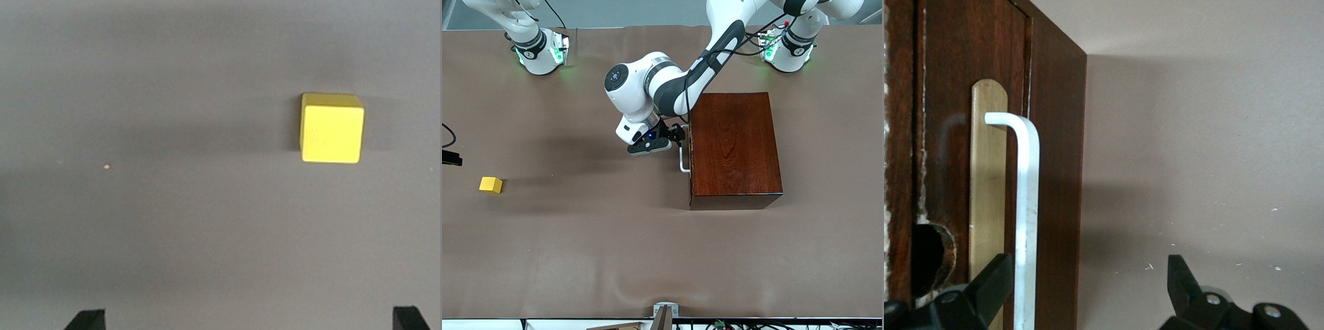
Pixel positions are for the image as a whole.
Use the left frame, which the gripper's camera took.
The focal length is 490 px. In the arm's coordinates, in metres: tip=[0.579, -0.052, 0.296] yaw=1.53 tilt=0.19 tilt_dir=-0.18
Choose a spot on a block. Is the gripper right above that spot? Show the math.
Block: pixel (332, 127)
Spot straight below the gripper: (275, 103)
Offset right in the image ~ 0.049 m
Offset up in the image ~ -0.011 m
Image right, in the arm's axes = (cos(yaw), sin(yaw)) = (cos(1.53), sin(1.53)) = (0.041, 0.999)
Image up, in the arm's axes = (-sin(yaw), cos(yaw)) = (-0.999, 0.041)
Move = offset right * image right + offset up * image up = 0.049 * (0.041, 0.999) + (-0.011) * (-0.999, 0.041) = (0.013, 0.049) m
Target = tip + move = (0.579, -0.052) + (0.013, 0.049) = (0.592, -0.003) m
Length of the move = sqrt(0.013**2 + 0.049**2) = 0.051 m
Lined up (within 0.02 m)? 0.051 >= 0.02, so no
